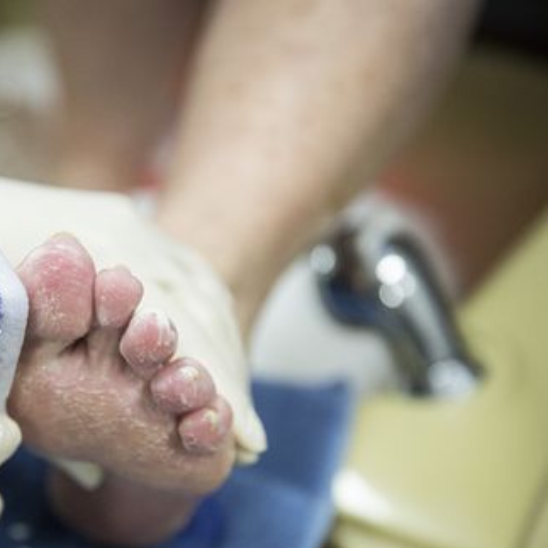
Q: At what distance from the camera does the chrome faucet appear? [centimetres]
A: ~92.8cm
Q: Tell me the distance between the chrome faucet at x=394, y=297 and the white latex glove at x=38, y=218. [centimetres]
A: ~29.8cm
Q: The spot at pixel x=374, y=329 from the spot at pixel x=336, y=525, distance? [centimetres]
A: ~16.1cm
